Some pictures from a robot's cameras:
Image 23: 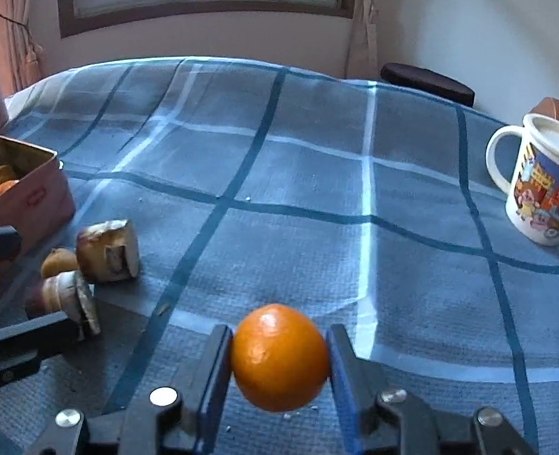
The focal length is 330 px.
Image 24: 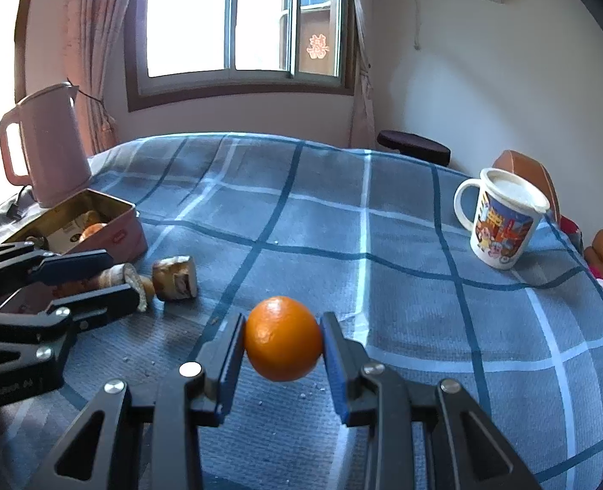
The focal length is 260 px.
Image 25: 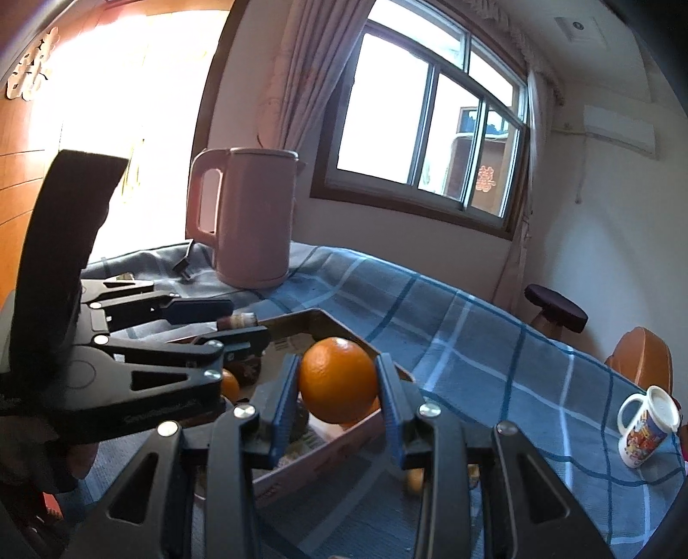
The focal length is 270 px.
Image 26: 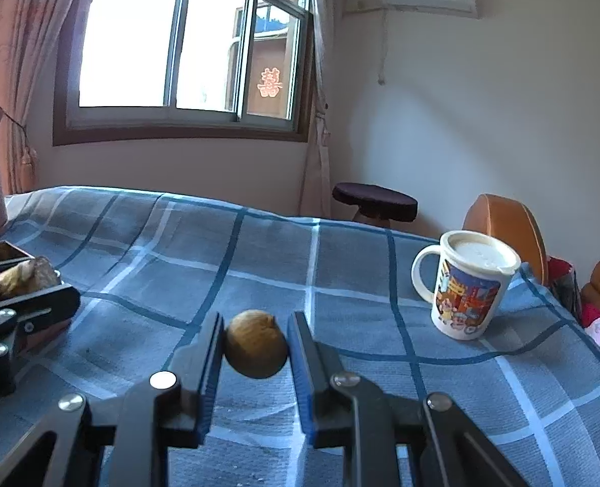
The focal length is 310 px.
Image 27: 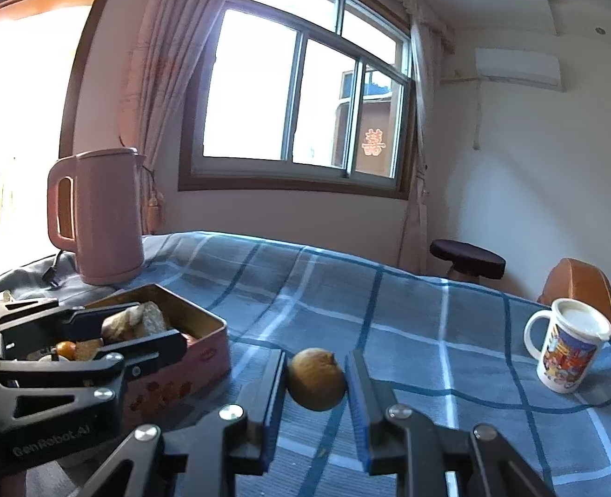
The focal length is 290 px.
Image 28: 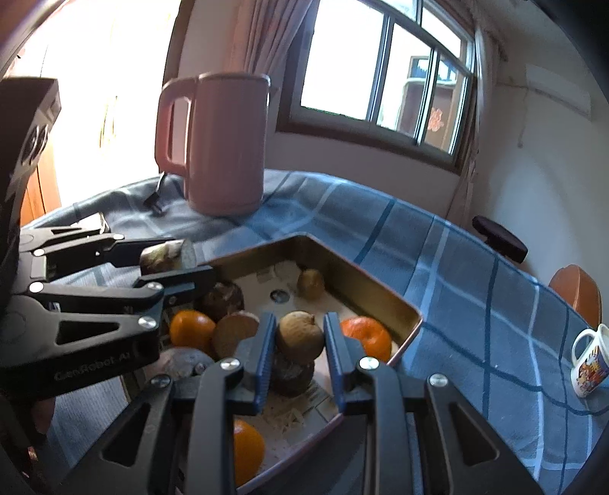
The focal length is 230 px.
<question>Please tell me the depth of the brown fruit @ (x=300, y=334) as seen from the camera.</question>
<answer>10.8 centimetres.</answer>
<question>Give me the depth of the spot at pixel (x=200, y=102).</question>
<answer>26.1 centimetres.</answer>
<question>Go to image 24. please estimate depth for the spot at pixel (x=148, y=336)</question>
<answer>15.4 centimetres.</answer>
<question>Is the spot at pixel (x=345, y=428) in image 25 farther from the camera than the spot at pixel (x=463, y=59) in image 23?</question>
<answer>No.</answer>
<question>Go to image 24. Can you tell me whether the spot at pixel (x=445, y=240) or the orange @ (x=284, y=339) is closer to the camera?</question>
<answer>The orange @ (x=284, y=339).</answer>
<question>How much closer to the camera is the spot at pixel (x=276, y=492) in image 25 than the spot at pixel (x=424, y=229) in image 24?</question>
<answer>17.6 centimetres.</answer>
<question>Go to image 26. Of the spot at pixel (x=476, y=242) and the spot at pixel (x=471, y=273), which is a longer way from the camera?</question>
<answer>The spot at pixel (x=476, y=242).</answer>
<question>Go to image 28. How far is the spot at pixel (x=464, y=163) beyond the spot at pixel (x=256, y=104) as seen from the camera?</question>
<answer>140.6 centimetres.</answer>
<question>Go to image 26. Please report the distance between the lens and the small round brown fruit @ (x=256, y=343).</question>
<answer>10.6 centimetres.</answer>
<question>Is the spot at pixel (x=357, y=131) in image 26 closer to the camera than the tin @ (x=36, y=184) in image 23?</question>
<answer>No.</answer>
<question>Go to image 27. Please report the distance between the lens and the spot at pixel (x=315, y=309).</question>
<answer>37.3 centimetres.</answer>
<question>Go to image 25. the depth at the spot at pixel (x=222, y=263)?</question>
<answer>41.1 centimetres.</answer>
